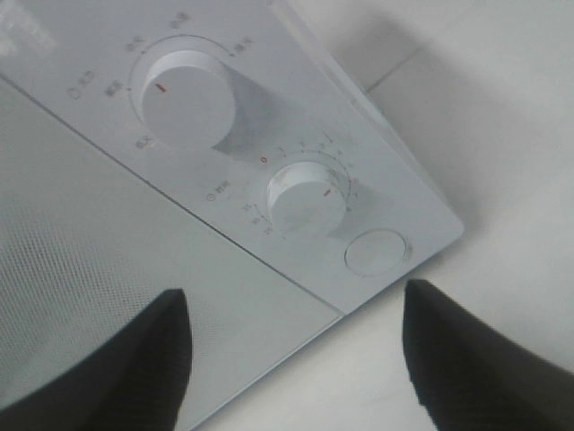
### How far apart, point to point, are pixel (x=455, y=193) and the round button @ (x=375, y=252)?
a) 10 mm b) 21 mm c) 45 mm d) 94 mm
d

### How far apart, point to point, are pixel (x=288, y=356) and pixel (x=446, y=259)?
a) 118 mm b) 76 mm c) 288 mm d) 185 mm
a

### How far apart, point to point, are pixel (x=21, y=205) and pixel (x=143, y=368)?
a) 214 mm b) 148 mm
b

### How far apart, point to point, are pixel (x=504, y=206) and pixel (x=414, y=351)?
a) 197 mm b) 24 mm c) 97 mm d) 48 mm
a

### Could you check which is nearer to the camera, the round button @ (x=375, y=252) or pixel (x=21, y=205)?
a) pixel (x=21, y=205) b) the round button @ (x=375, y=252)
a

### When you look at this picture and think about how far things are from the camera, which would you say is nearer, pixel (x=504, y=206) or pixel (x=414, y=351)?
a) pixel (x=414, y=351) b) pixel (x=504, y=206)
a

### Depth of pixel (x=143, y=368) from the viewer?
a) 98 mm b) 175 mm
a

